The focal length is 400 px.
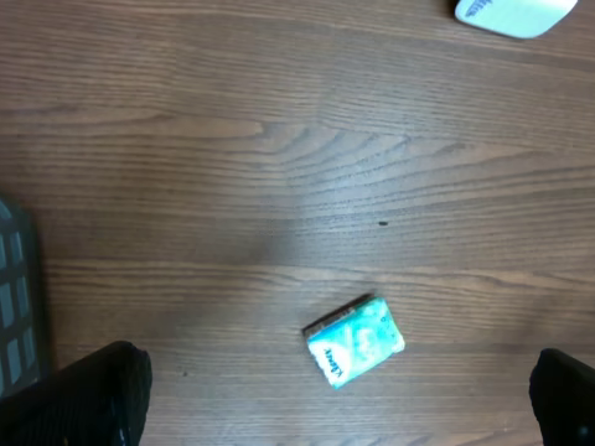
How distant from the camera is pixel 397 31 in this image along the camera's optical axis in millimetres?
356

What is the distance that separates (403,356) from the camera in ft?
1.222

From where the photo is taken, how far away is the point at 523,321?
1.249ft

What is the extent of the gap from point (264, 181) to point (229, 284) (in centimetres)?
9.4

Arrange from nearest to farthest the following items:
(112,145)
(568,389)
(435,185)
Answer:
(568,389)
(112,145)
(435,185)

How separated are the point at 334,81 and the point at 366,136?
5.6 centimetres

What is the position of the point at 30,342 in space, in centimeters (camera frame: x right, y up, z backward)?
(-18.5, -8.3, -29.7)

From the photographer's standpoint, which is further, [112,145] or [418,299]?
[418,299]

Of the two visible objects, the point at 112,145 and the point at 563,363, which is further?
the point at 112,145

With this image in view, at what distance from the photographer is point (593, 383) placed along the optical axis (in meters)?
0.070

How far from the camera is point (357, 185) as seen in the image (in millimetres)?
360

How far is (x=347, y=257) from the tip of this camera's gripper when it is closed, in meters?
0.271

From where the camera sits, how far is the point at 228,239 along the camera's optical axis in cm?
35.4

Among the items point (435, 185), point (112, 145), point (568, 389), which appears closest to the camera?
point (568, 389)

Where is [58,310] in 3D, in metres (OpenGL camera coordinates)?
(-0.194, -0.072, -0.347)

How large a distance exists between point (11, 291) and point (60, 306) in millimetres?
73

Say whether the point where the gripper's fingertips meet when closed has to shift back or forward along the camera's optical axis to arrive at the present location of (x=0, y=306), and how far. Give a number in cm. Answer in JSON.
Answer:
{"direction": "forward", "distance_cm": 16.8}

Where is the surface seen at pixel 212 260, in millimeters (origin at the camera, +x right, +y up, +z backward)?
(-72, -32, -354)

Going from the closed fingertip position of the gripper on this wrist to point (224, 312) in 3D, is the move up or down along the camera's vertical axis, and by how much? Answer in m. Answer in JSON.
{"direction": "down", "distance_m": 0.044}

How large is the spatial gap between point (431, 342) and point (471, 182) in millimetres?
157

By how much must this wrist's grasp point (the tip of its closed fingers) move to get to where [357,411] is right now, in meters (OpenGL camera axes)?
(0.048, -0.143, -0.277)

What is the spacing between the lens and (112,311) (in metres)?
0.350

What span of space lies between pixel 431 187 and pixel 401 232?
0.168 feet

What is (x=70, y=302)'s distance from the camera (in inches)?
13.69

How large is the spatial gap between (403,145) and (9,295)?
31.6 cm

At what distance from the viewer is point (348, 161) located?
35.8 centimetres

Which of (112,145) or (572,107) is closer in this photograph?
(112,145)
